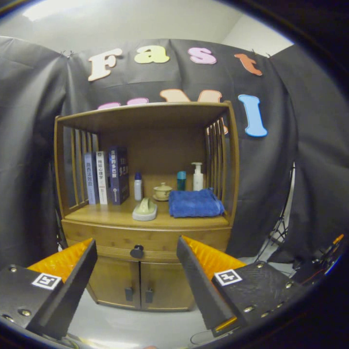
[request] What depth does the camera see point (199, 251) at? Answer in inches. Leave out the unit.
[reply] 4.7
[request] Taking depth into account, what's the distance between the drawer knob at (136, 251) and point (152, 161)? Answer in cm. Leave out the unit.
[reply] 49.4
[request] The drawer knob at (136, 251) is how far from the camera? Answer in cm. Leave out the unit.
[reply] 38.1
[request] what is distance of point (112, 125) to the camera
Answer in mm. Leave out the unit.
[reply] 573
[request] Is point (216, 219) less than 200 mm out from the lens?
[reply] no
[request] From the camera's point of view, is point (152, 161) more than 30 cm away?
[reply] yes
